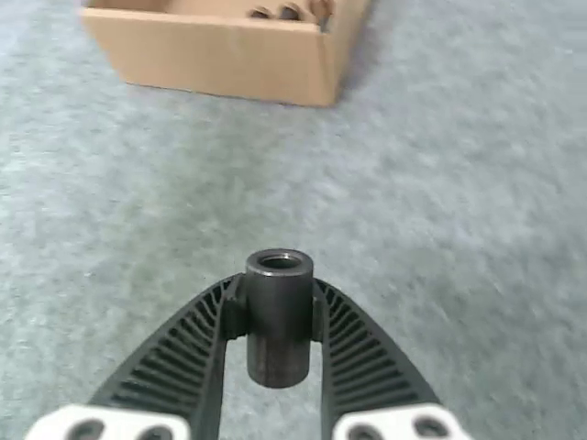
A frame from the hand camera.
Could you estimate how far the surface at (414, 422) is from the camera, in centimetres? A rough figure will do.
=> About 7cm from the camera.
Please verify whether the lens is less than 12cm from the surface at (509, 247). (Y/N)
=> N
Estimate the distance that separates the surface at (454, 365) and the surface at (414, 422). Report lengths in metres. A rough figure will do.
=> Somewhere around 0.16m.
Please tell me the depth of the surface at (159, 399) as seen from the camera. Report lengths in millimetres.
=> Its depth is about 81mm.
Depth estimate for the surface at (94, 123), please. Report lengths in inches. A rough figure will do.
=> 13in from the camera.
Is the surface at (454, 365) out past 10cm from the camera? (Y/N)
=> Y
